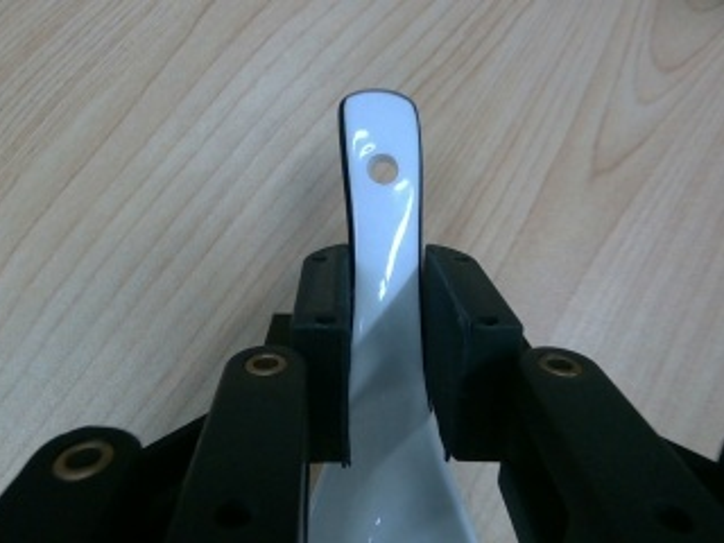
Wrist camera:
Estimate how far from the lens the spot at x=720, y=105 is.
Somewhere near 15.5 cm.
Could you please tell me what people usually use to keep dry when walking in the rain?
An umbrella or a raincoat
What's the distance to the white ceramic spoon at pixel x=383, y=213 from the camera position?
Estimated at 9.7 cm.
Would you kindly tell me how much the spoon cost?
I'm sorry, but I can't tell the spoon's price from a photo.
Could you check if the spot at x=526, y=123 is closer to the camera than 7 cm? Yes or no?
no
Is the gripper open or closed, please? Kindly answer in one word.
Closed
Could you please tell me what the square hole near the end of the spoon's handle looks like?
The hole near the end of the handle is actually round, not square.
